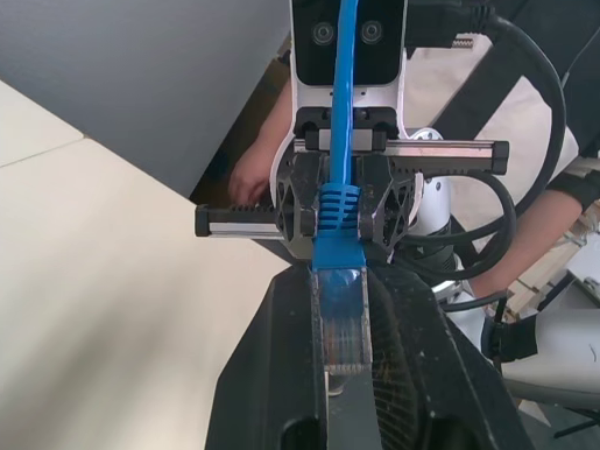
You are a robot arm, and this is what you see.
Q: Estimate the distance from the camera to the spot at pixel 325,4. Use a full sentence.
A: The spot at pixel 325,4 appears at a camera distance of 16.0 cm.
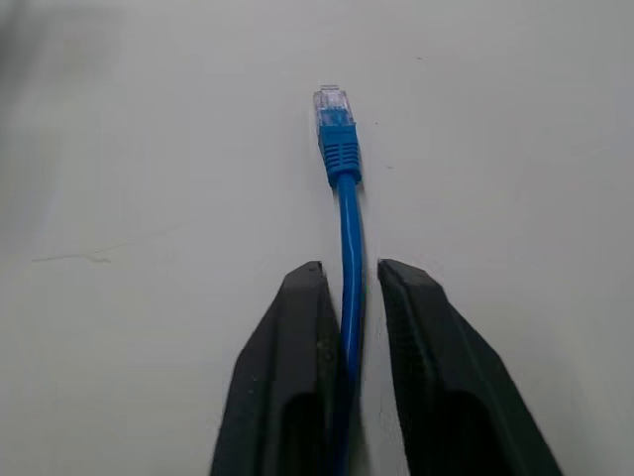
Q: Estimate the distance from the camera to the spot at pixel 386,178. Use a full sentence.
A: The spot at pixel 386,178 appears at a camera distance of 12.7 cm.
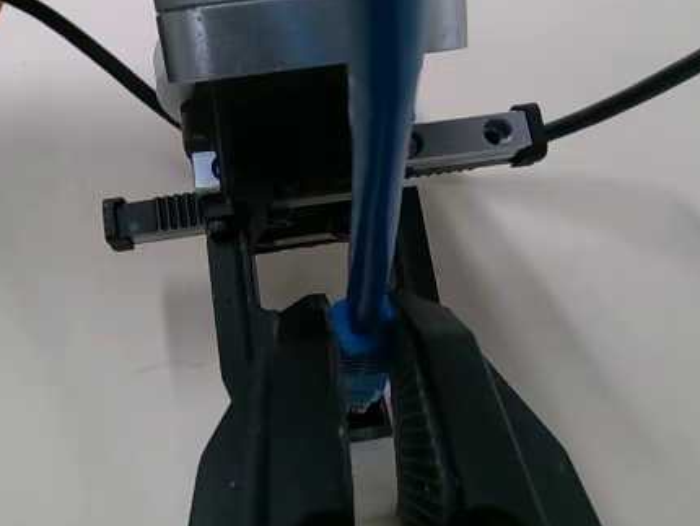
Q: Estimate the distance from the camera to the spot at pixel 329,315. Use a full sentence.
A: The spot at pixel 329,315 appears at a camera distance of 8.6 cm.
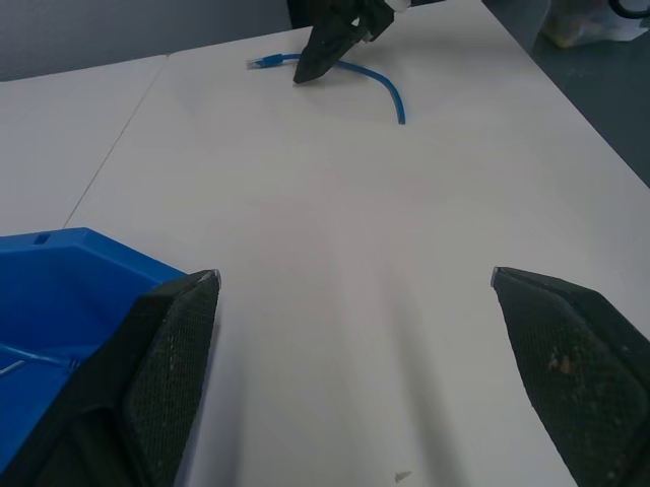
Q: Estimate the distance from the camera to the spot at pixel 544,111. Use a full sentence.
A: The spot at pixel 544,111 appears at a camera distance of 30.9 cm.
